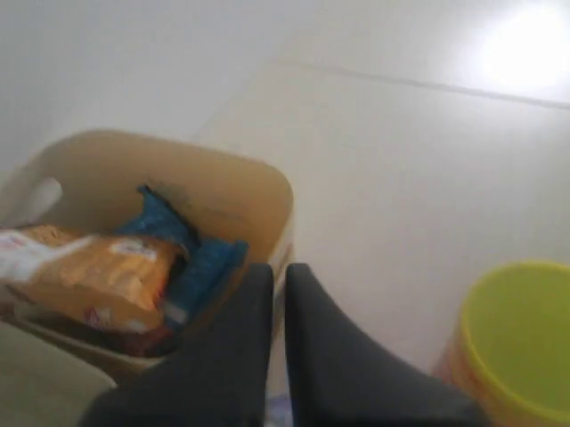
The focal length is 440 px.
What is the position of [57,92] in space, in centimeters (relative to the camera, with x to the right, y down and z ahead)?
(-20.9, -9.4, 40.9)

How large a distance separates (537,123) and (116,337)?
1.693 feet

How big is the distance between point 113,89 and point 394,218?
324 millimetres

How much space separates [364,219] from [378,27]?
395 mm

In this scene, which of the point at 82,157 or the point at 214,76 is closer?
the point at 82,157

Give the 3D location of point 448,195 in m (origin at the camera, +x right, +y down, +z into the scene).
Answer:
(0.178, 0.002, 0.475)

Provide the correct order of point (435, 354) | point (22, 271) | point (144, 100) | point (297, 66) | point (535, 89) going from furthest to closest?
point (297, 66)
point (535, 89)
point (144, 100)
point (435, 354)
point (22, 271)

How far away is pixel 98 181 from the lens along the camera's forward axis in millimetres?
411

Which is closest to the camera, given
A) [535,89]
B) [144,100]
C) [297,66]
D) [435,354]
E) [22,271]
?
[22,271]

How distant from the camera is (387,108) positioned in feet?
1.901

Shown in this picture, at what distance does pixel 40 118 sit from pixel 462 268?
0.414m

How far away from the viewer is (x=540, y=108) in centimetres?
55.0

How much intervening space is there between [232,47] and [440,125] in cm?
29.7

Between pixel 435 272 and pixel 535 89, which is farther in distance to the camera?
pixel 535 89

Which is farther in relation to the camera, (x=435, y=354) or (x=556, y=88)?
(x=556, y=88)

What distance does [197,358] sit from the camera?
0.071 metres

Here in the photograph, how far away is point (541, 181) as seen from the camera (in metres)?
0.474

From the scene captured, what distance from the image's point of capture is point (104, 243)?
312 millimetres

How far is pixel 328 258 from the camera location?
0.439m

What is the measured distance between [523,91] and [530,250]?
0.835 feet

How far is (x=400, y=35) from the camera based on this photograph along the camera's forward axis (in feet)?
2.281

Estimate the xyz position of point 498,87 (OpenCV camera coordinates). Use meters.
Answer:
(0.284, -0.141, 0.585)

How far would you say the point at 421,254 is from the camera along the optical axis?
16.97 inches
